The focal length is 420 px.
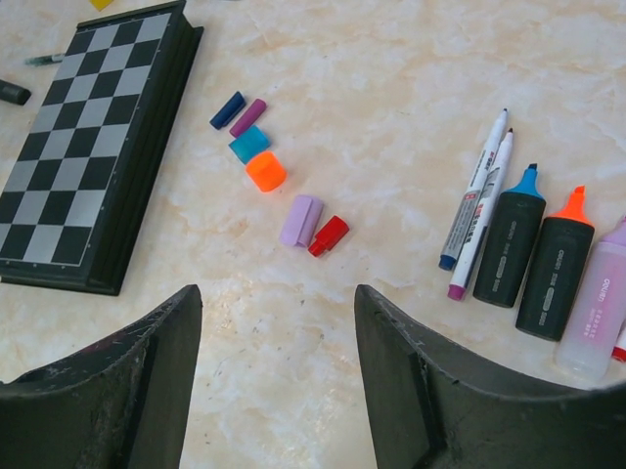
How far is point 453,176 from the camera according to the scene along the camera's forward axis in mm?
317

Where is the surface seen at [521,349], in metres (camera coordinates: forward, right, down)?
(0.260, 0.125, 0.069)

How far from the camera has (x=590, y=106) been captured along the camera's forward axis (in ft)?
1.009

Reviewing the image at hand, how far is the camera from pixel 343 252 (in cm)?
31.8

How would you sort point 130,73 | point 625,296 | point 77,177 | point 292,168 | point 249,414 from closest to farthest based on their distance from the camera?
point 625,296 < point 249,414 < point 292,168 < point 77,177 < point 130,73

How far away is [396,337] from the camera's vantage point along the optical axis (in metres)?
0.099

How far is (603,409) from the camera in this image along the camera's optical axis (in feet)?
0.132

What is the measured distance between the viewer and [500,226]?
10.99 inches

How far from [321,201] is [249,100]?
0.147 metres

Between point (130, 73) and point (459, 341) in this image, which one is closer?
point (459, 341)

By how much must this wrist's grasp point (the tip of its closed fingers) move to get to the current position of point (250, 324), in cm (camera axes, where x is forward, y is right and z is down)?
(16.9, -3.5, 4.7)

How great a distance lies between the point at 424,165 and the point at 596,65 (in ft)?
0.464

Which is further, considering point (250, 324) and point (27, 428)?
point (250, 324)

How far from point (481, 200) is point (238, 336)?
0.200 meters

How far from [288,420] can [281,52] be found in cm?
33.9

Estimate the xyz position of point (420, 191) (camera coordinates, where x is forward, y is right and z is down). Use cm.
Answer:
(32.0, 7.9, -3.2)

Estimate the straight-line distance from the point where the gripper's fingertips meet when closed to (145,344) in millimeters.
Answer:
63

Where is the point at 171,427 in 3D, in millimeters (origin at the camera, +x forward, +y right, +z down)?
(105, -36, 49)

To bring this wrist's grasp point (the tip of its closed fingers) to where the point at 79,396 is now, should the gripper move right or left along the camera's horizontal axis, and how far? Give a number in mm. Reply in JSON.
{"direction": "left", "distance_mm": 21}

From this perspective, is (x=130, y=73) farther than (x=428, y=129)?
Yes

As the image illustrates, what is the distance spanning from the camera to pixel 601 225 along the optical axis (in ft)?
0.901

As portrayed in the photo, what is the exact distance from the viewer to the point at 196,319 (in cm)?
13.5

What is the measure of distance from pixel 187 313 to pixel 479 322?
0.210m

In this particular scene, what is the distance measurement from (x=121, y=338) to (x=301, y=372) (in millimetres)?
215

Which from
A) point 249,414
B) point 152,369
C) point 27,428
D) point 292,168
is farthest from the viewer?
point 292,168

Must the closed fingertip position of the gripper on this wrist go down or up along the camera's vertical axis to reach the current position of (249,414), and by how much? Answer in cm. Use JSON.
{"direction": "down", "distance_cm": 10.4}

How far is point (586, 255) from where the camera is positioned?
0.861 ft
